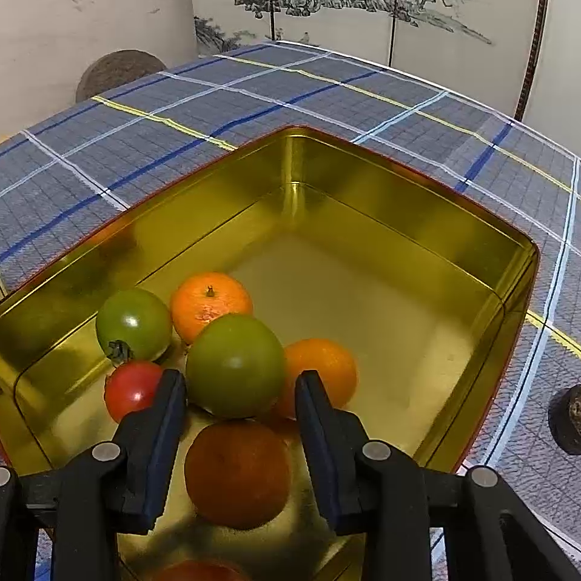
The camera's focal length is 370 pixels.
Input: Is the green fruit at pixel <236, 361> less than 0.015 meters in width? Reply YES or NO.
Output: NO
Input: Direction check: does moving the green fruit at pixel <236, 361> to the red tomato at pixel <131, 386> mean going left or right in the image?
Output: left
